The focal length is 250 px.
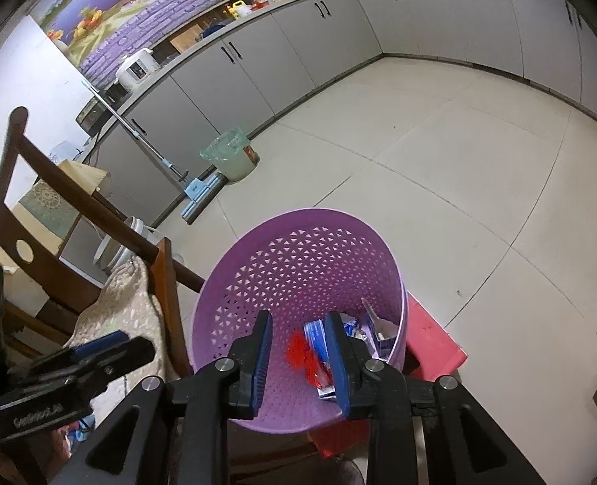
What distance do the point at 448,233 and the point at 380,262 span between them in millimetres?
495

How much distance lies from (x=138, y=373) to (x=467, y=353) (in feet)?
1.986

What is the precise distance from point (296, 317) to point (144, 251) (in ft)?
0.878

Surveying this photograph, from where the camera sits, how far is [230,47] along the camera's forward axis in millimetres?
1108

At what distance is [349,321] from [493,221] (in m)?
0.530

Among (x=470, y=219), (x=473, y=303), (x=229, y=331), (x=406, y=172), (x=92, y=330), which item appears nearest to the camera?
(x=229, y=331)

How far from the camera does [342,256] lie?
0.294m

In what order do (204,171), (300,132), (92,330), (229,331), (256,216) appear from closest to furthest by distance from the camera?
1. (229,331)
2. (92,330)
3. (256,216)
4. (300,132)
5. (204,171)

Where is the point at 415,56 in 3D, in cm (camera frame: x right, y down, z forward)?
(89.4, -143.4, 133.5)

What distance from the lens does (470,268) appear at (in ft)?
1.692

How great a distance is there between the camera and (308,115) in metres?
1.391

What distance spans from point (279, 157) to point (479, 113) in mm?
1028

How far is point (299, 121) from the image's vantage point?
1395mm

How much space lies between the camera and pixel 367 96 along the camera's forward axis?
123.7cm

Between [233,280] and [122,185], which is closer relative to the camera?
[233,280]

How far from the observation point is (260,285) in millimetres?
314

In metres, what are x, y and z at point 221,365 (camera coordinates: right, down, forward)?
(-0.026, 0.042, 0.074)

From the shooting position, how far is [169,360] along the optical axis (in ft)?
0.687

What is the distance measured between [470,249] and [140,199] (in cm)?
173.4

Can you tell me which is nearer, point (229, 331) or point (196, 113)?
point (229, 331)

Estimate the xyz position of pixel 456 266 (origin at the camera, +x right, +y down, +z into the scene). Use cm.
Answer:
(40.5, 5.7, 53.8)

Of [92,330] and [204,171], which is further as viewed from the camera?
[204,171]

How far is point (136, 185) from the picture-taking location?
1.310 metres
